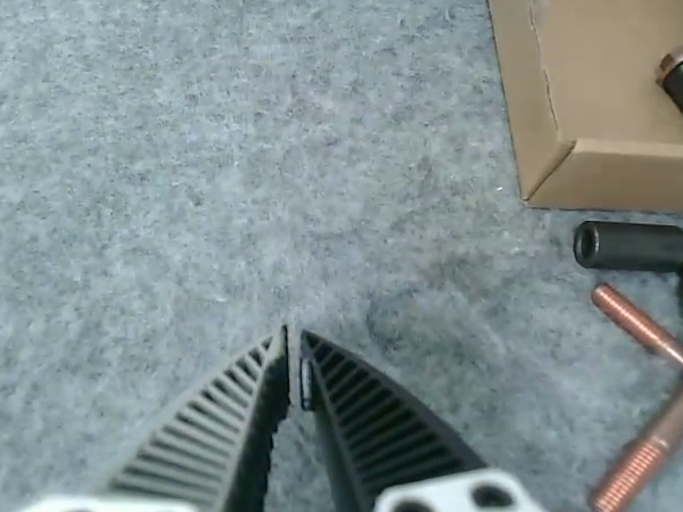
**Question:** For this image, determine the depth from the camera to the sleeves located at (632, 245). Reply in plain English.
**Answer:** 18.4 cm or so.

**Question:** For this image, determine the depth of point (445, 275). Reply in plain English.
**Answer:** 19.0 cm or so.

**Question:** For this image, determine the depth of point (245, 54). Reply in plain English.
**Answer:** 23.7 cm or so.

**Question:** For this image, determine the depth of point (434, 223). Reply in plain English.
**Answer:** 20.0 cm or so.

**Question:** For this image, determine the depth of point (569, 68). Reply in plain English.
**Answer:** 24.0 cm or so.

